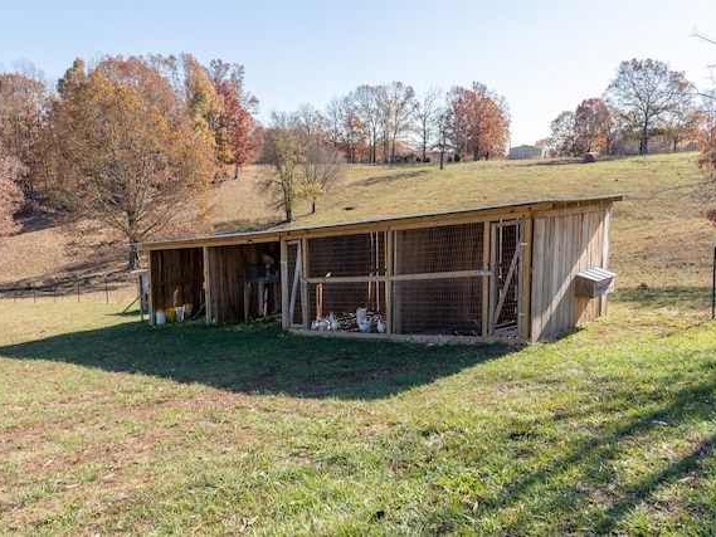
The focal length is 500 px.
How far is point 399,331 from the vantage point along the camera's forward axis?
9081mm

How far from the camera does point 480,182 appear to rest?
121 ft

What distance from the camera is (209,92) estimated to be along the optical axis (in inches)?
1516

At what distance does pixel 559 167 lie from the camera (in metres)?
40.0

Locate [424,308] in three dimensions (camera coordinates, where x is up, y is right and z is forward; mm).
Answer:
(-778, 1288, 9575)

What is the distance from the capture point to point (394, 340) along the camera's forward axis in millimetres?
8917

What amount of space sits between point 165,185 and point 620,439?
24.4 meters

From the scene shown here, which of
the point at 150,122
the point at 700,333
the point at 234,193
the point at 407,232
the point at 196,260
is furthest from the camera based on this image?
the point at 234,193

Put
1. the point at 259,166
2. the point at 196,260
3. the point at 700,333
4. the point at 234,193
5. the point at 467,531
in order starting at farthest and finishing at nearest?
the point at 259,166, the point at 234,193, the point at 196,260, the point at 700,333, the point at 467,531

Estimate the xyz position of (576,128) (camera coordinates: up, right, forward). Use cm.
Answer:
(1612, 2526, 5725)

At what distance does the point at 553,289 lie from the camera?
788 centimetres

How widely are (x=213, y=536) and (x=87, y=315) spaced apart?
1484cm

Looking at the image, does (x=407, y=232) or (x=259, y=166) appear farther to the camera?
(x=259, y=166)

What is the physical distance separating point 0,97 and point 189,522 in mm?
39562

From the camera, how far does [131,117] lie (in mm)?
22912

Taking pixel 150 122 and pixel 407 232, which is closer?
pixel 407 232

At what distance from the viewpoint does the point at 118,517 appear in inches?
128

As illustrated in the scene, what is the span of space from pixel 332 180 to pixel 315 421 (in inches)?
1228

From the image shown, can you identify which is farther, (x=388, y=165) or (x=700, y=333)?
(x=388, y=165)

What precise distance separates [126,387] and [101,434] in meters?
1.96

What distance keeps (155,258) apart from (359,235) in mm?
5738

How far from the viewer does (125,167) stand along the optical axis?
75.5 feet

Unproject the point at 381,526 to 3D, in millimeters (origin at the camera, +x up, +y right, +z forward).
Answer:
(-1454, 135, 2794)
